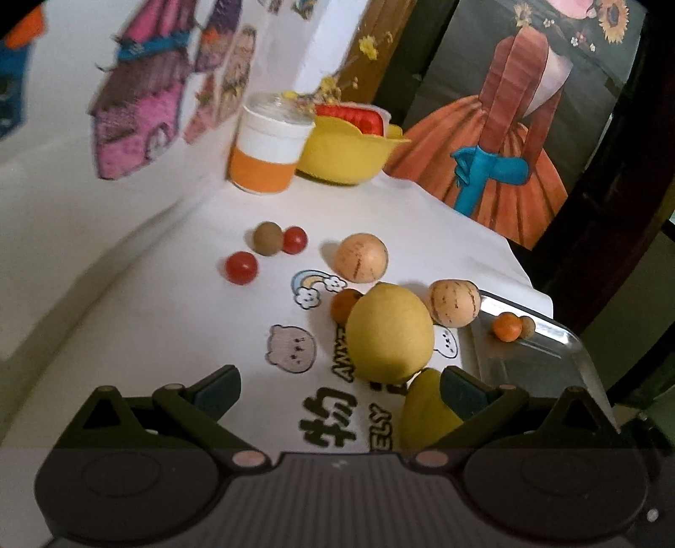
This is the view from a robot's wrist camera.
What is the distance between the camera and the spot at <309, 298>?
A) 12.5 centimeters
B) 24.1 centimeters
B
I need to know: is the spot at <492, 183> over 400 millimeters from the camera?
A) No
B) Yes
B
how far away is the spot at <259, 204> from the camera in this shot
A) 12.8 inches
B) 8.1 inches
A
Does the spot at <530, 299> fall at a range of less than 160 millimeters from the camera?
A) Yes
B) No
B
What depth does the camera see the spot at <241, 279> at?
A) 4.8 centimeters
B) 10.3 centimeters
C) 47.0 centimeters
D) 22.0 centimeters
D
